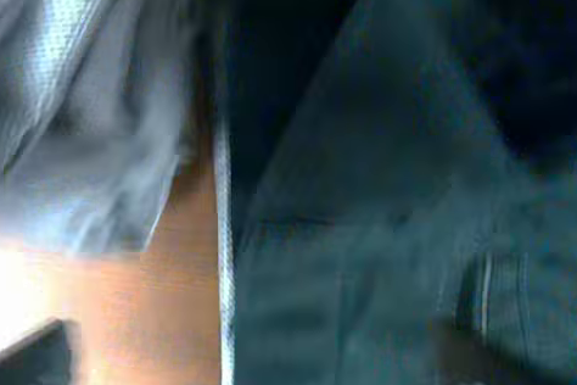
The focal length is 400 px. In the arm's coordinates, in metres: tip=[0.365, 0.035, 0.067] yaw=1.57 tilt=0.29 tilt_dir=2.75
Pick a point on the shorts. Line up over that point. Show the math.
Shorts: pixel (391, 224)
Where the gripper would land: (235, 244)
Gap right in the picture ~ 0.070 m
Gap up in the picture ~ 0.007 m
Picture right, in the arm's axes = (cos(yaw), sin(yaw)) = (cos(1.57), sin(1.57)) = (0.001, 1.000)
Picture up, in the arm's axes = (-sin(yaw), cos(yaw)) = (-1.000, 0.001)
Move = gap right * picture right + gap up * picture up = 0.070 * (0.001, 1.000) + 0.007 * (-1.000, 0.001) = (-0.007, 0.070) m
New position = tip + move = (0.365, 0.035) + (-0.007, 0.070) = (0.358, 0.105) m
Distance to move = sqrt((-0.007)**2 + 0.070**2) = 0.070 m
Lined up before the move (within 0.02 m)? 0.070 >= 0.02, so no
